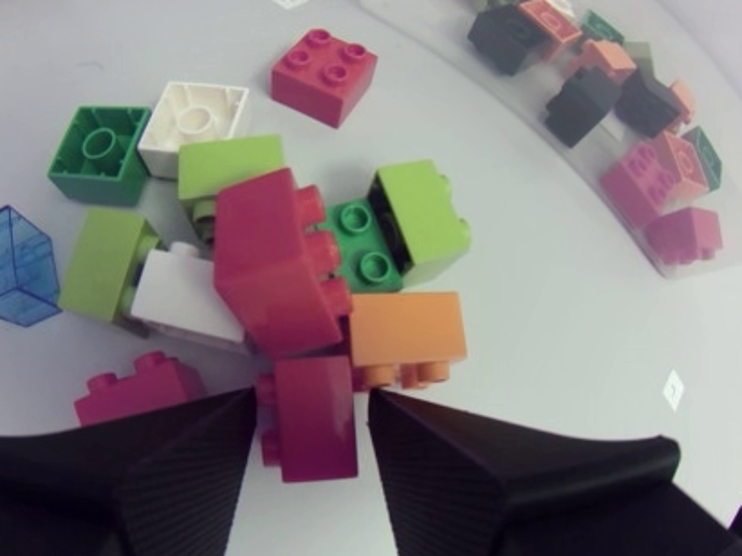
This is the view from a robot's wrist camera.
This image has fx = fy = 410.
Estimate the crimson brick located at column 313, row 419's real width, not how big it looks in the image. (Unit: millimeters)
18 millimeters
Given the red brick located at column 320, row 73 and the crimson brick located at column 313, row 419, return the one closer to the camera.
the crimson brick
